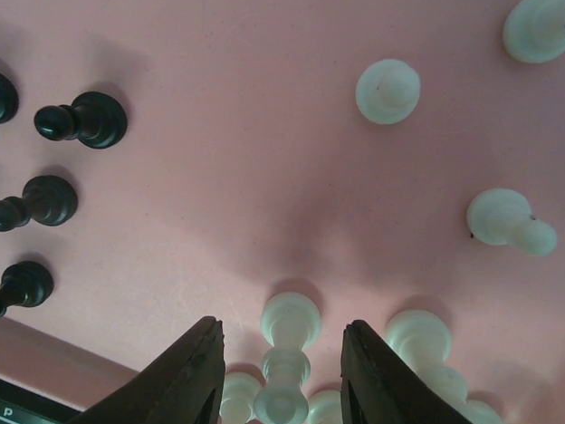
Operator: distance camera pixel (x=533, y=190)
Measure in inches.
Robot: Pixel (x=533, y=190) lies at roughly 3.8 inches from the camera.
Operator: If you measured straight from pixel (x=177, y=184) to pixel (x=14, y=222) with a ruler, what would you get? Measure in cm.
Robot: Between pixel (x=177, y=184) and pixel (x=14, y=222), the distance is 4.2 centimeters.
